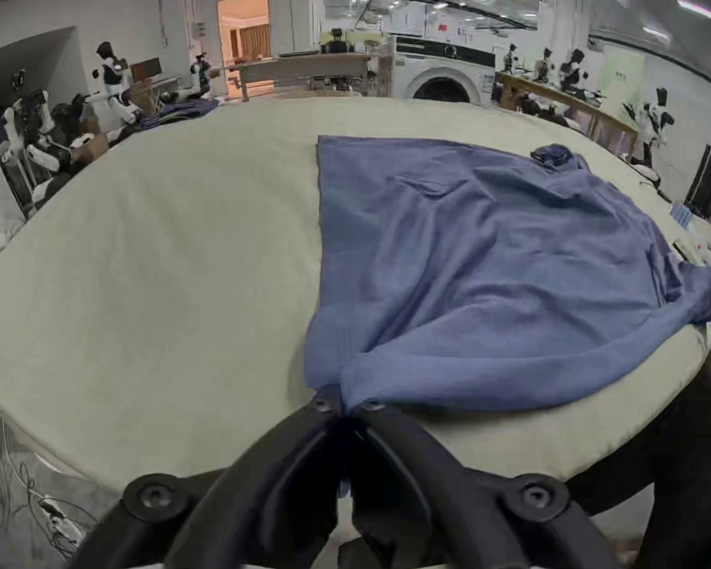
**Question:** Is the camera closer to the point at x=192, y=139 than to the point at x=164, y=230? Reply YES or NO.
**Answer:** NO

**Question:** Answer this for the image: the point at x=489, y=246 closer to the camera than the point at x=192, y=79? Reply YES or NO.
**Answer:** YES

**Question:** Is the distance from the camera to the point at x=126, y=300 greater than the distance to the point at x=321, y=48? Reply YES or NO.
**Answer:** NO

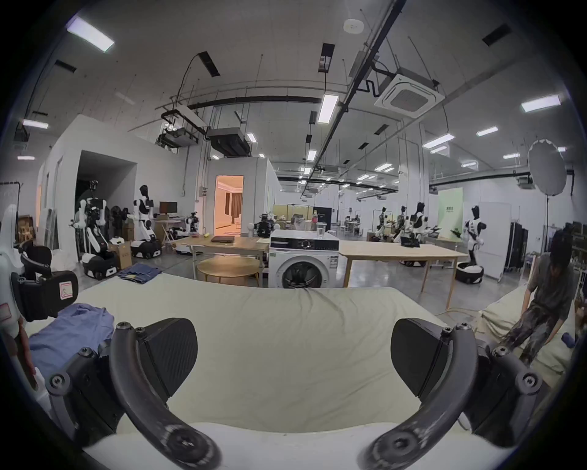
**Question:** Is the camera closer to the point at x=418, y=159 than to the point at x=441, y=232? Reply YES or NO.
**Answer:** NO

**Question:** Is the distance from the camera to the point at x=344, y=369 greater than the distance to the point at x=234, y=161? Reply YES or NO.
**Answer:** NO

